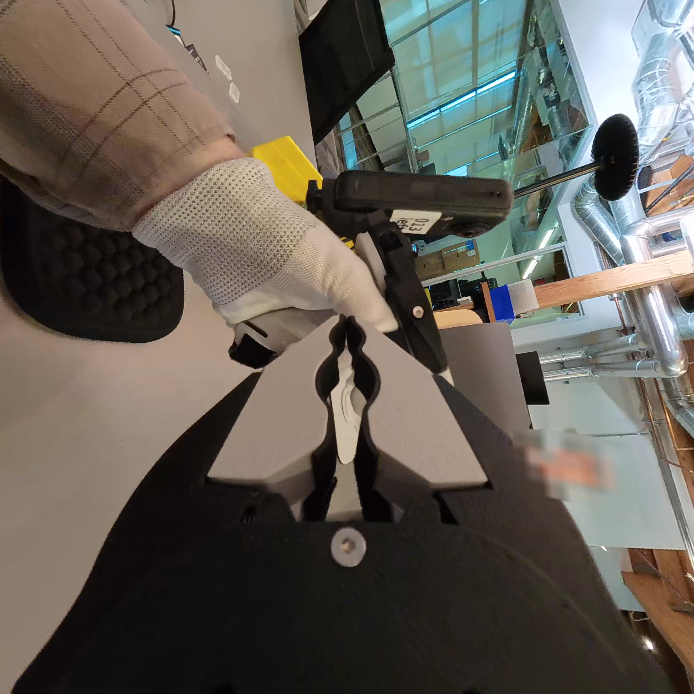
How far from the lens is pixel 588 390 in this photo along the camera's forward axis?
3.911 m

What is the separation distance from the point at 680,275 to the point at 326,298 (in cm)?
330.6

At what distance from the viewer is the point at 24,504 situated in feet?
0.604

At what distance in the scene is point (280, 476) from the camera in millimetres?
65

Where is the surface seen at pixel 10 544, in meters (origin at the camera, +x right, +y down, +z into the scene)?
(-0.203, 0.119, 0.176)

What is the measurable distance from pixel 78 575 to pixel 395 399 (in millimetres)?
270

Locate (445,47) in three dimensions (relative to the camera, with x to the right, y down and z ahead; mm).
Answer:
(1557, -4711, 4586)

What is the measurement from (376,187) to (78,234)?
0.232 m

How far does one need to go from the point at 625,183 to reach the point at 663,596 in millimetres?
6488

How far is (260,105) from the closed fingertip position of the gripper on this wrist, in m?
0.798

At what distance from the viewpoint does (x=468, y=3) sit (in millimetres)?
4071

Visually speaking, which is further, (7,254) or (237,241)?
(7,254)

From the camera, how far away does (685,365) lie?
2.351 meters

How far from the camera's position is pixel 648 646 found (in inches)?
186.37

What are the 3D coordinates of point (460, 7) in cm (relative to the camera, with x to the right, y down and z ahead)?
(159.9, -477.8, 409.7)

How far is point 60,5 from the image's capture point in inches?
4.09

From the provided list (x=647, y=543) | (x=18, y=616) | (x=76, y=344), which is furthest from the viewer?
(x=647, y=543)

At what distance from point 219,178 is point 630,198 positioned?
4.142 metres

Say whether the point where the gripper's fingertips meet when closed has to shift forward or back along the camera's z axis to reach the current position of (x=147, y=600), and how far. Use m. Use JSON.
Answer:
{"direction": "back", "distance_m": 0.109}

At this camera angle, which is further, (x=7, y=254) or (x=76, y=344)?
(x=76, y=344)

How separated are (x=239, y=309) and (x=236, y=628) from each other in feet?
0.457

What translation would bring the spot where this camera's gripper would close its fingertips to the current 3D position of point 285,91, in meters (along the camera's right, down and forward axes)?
(-0.181, -0.731, 0.700)

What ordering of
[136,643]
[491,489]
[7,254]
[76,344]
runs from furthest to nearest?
[76,344], [7,254], [491,489], [136,643]

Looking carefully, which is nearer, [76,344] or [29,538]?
[29,538]

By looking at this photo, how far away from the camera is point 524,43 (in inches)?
173.39

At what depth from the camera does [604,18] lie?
8.435ft

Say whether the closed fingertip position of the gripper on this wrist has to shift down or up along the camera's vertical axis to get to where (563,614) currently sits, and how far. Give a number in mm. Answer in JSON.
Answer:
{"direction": "down", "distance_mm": 54}
